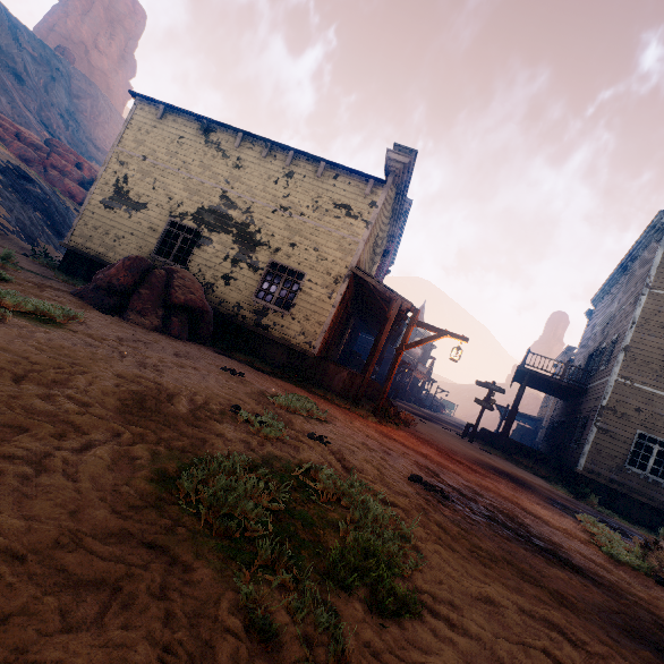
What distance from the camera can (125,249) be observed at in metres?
12.6

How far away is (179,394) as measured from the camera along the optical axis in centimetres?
439

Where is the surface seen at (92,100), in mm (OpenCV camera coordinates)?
(-43894, -42419, 64109)

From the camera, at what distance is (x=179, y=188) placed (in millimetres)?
12670

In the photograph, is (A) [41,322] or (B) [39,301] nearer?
(A) [41,322]

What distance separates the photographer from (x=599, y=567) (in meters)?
5.24

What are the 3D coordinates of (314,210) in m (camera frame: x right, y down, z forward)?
(-0.62, -4.15, 12.19)

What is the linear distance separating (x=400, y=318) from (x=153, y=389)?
37.3 feet

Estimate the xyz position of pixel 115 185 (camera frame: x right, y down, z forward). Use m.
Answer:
(-7.94, -5.37, 12.90)

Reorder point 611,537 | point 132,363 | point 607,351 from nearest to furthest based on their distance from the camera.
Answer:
point 132,363 < point 611,537 < point 607,351

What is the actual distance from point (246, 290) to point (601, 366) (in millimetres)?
17068

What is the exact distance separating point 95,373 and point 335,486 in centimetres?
278

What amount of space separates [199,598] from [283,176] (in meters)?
12.7

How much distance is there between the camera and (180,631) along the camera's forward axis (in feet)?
4.38

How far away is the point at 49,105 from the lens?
50473 mm

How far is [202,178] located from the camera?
12645 millimetres

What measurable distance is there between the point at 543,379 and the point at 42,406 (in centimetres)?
2243

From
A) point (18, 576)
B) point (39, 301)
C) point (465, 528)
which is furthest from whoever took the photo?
point (39, 301)

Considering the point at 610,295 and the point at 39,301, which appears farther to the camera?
the point at 610,295

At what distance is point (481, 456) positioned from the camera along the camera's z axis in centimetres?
1379

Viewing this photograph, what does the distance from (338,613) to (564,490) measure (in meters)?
15.7

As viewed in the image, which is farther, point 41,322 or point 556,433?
point 556,433

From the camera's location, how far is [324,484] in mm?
3363
